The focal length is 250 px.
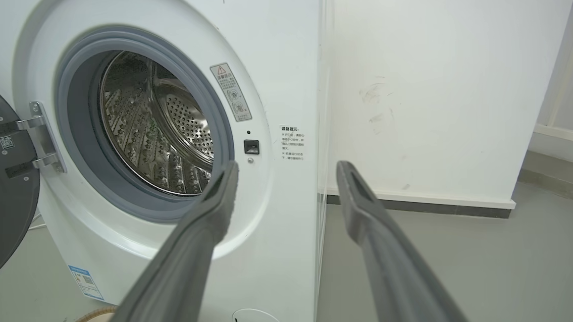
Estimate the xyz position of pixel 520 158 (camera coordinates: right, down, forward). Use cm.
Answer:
(78.9, -0.7, 82.4)

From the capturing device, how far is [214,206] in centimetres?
8.3

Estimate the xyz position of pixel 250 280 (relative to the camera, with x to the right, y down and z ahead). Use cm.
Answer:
(-6.7, 22.2, 46.5)

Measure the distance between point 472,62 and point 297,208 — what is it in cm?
76.6

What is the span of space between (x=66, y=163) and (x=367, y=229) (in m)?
0.604

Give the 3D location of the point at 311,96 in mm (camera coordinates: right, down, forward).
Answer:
(30, -79, 301)

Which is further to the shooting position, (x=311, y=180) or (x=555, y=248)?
(x=555, y=248)

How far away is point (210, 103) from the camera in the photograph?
352 mm

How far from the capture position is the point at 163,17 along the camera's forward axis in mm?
315

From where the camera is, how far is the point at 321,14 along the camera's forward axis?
0.266 m

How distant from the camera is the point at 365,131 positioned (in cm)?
91.0

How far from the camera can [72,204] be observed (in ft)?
1.650

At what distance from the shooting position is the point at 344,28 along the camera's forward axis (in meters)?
0.789

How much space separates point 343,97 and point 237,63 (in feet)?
2.068

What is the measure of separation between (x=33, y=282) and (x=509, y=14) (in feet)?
5.331

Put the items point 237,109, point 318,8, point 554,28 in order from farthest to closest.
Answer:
1. point 554,28
2. point 237,109
3. point 318,8

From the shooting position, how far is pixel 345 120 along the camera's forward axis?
0.912m

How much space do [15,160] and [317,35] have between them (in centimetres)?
54.4

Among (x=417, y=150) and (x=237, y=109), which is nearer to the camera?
(x=237, y=109)

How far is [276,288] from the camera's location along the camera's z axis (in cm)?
46.0

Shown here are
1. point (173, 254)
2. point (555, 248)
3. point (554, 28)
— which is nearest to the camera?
point (173, 254)

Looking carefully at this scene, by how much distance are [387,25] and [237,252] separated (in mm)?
777

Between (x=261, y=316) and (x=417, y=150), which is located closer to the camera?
(x=261, y=316)
